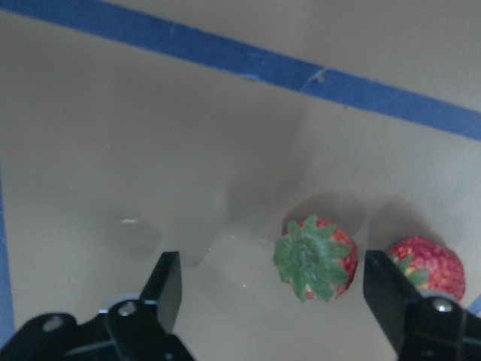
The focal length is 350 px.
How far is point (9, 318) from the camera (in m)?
0.168
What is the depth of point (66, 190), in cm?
12.9
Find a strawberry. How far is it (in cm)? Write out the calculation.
Pixel: (316, 253)
Edges: (287, 230), (346, 289)
Size in the image = sqrt((346 - 287)^2 + (289 - 230)^2) = 83 px
Real size: about 3.0 cm
Distance = focal length * real size / size in the image = 350 * 3.0 / 83 = 12.7 cm
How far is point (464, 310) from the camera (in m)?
0.102
